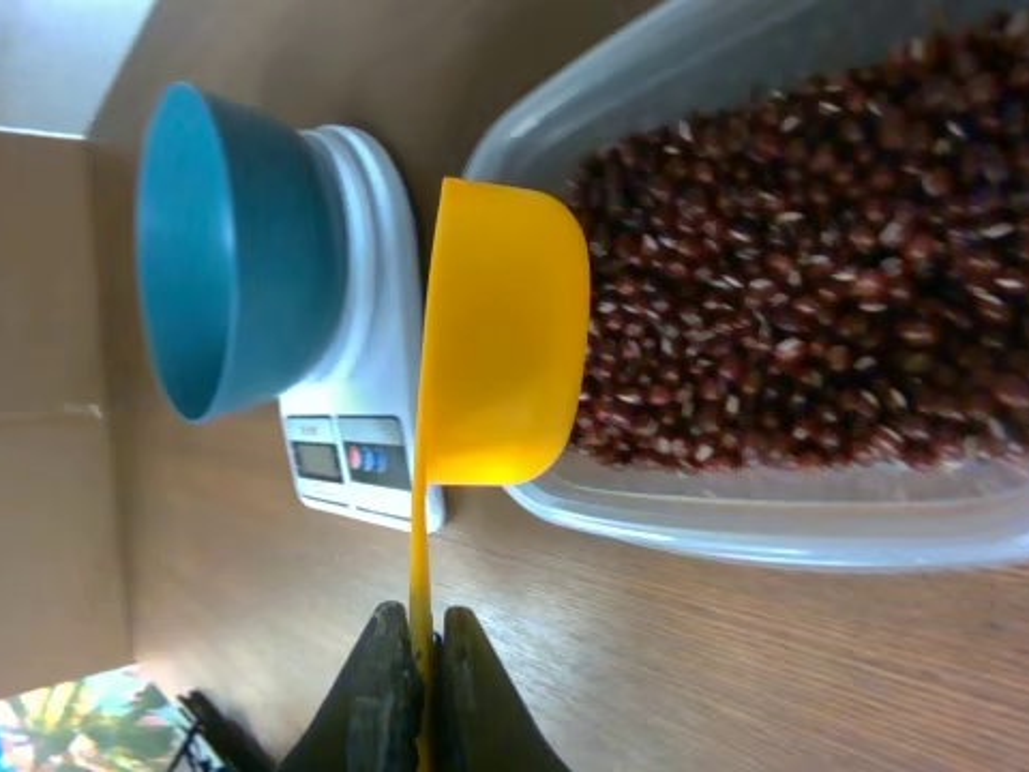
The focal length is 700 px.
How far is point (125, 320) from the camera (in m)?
0.935
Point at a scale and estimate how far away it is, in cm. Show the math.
Position in the image: (348, 408)
Endpoints: (341, 514), (365, 133)
Apparent span = sqrt((365 - 341)**2 + (514 - 133)**2) = 382 px
Physical span ~ 21.8 cm
Distance = focal length * physical span / apparent span = 700 * 21.8 / 382 = 39.9 cm
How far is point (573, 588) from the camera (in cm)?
28.9
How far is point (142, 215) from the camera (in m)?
0.411
